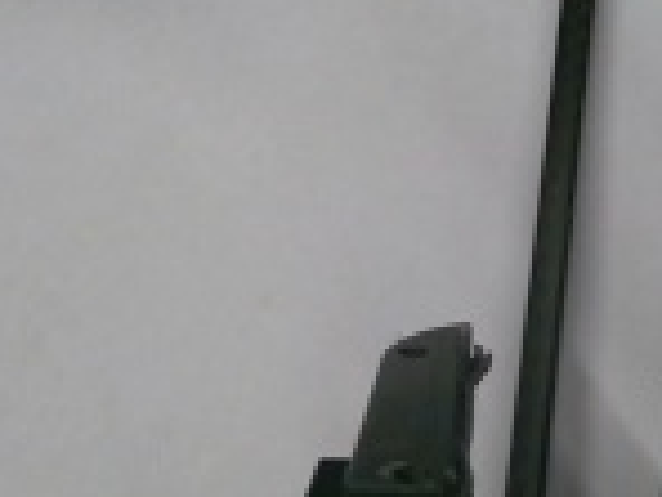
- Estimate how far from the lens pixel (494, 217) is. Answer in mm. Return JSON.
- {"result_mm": 150}
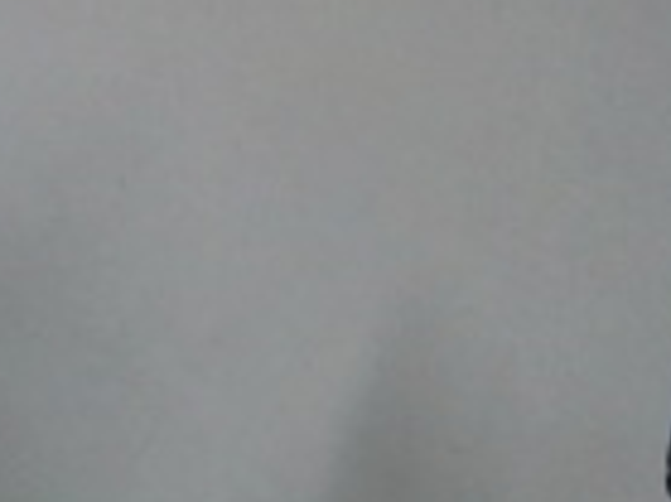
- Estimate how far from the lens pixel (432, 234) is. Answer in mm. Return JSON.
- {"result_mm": 170}
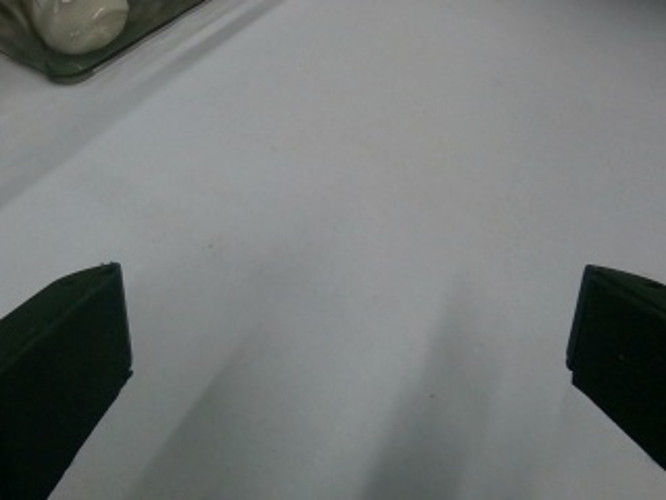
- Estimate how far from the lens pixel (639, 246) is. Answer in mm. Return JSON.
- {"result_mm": 175}
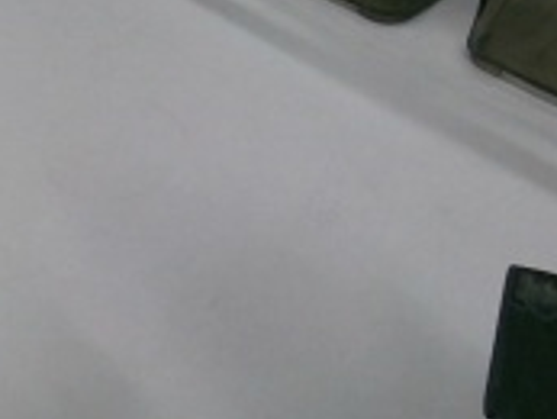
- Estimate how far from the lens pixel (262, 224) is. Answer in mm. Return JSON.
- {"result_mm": 169}
